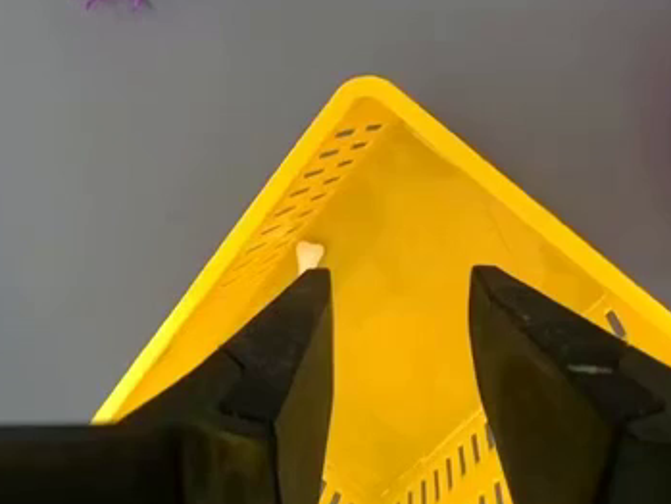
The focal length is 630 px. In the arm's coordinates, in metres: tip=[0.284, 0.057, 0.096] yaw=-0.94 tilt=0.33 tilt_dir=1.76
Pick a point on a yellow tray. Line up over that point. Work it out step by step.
Yellow tray: at (383, 191)
Going straight down, the gripper lands at: (462, 193)
Error right in the picture ≈ -0.025 m
Error up in the picture ≈ 0.000 m
Picture right, in the arm's axes = (cos(yaw), sin(yaw)) = (cos(-0.94), sin(-0.94)) = (0.590, -0.808)
Picture up, in the arm's axes = (-sin(yaw), cos(yaw)) = (0.808, 0.590)
Move = error right × picture right + error up × picture up = -0.025 × (0.590, -0.808) + 0.000 × (0.808, 0.590) = (-0.015, 0.020) m
New position = tip + move = (0.284, 0.057) + (-0.015, 0.020) = (0.269, 0.077) m
Length of the move = √((-0.015)² + 0.020²) = 0.025 m
Lined up already (within 0.02 m)? 0.025 ≥ 0.02, so no
